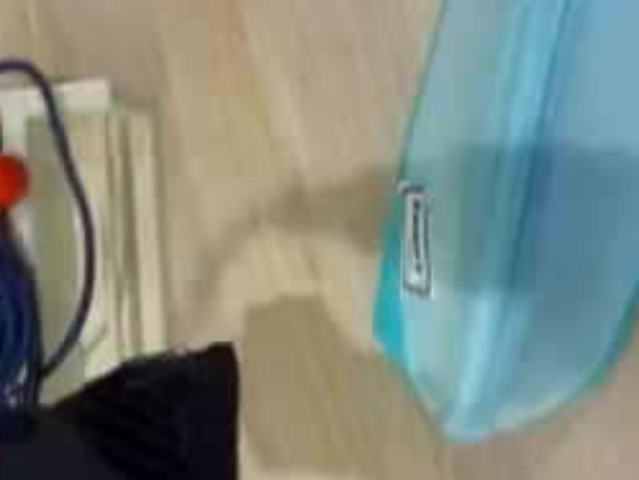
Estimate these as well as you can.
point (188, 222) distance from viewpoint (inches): 13.9
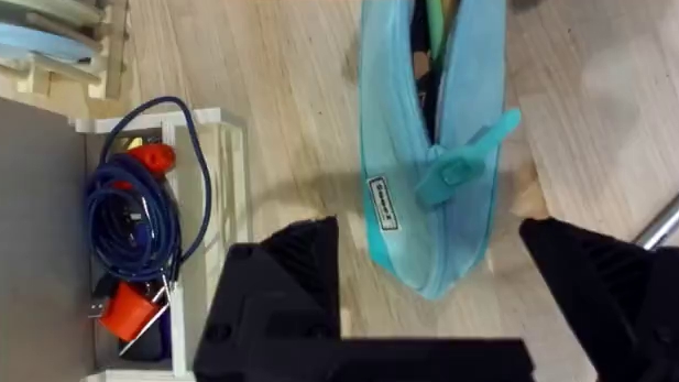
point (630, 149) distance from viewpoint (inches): 10.0
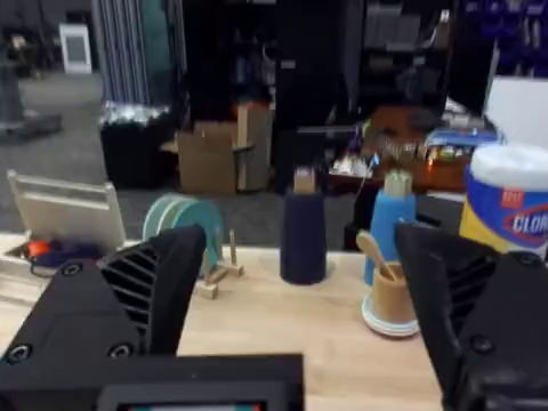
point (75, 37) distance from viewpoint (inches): 189.3
